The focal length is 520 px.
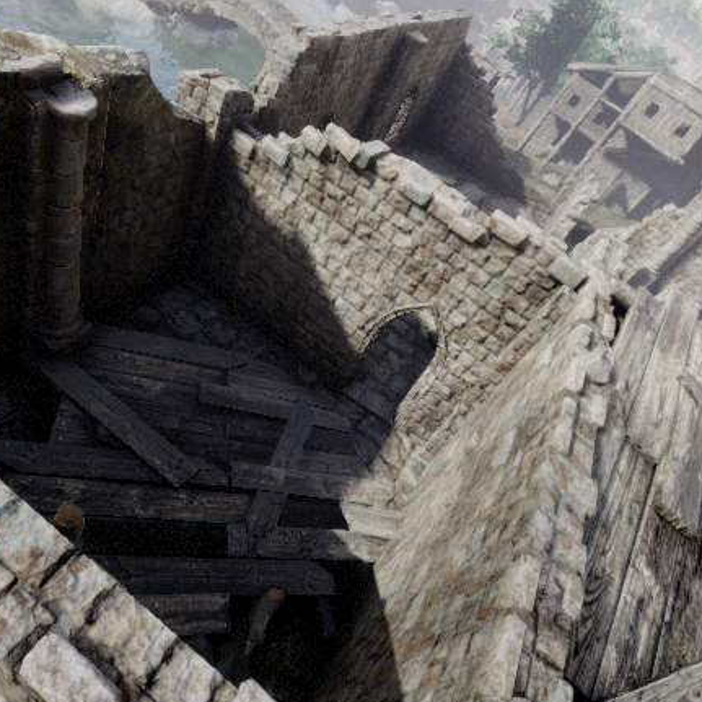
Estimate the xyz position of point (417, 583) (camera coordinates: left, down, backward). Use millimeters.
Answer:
(-1036, 3533, -8159)

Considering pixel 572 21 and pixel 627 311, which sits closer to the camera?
pixel 627 311

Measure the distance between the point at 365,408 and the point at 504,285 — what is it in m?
5.67

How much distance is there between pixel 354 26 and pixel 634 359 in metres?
12.8

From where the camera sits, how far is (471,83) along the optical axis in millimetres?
26872

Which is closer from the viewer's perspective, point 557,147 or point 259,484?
point 259,484

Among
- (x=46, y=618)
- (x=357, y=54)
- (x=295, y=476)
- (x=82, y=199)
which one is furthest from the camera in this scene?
(x=357, y=54)

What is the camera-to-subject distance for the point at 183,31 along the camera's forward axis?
37918 mm

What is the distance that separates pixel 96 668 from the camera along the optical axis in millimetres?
3592

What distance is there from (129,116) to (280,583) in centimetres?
944

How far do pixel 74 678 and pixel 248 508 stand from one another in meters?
7.92

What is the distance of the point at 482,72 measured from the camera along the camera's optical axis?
26816 mm

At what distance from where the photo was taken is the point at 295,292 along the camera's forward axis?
13.9 metres

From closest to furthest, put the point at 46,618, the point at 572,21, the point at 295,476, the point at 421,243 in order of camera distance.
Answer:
the point at 46,618 < the point at 421,243 < the point at 295,476 < the point at 572,21

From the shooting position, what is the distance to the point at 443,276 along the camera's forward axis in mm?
11636

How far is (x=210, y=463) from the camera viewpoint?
38.3 ft

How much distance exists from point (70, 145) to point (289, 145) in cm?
478

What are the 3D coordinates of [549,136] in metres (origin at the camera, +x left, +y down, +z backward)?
(-17.06, -18.51, -43.10)

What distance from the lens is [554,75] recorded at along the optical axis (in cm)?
4851

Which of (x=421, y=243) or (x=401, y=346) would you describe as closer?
(x=421, y=243)

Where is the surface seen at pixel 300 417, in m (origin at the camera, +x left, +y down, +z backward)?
(1.28, 1.67, -13.59)

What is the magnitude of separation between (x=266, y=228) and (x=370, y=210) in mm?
3099

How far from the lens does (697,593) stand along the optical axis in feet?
23.3
